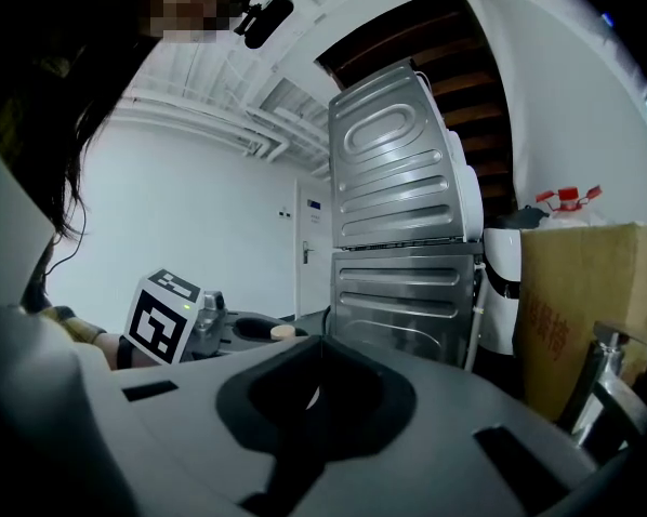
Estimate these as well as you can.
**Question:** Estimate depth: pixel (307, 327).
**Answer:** Around 190.3 centimetres.

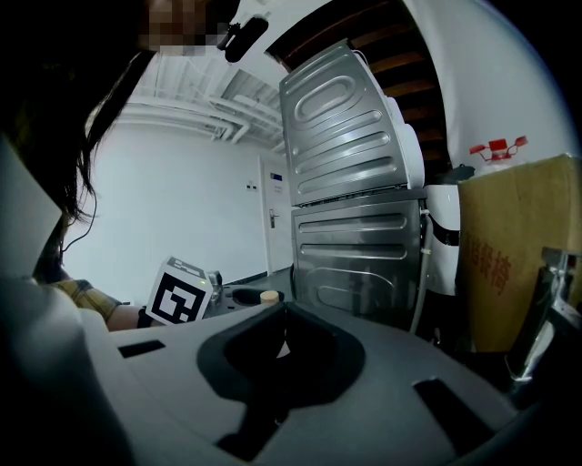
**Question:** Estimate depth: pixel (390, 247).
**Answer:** Around 36.0 centimetres.

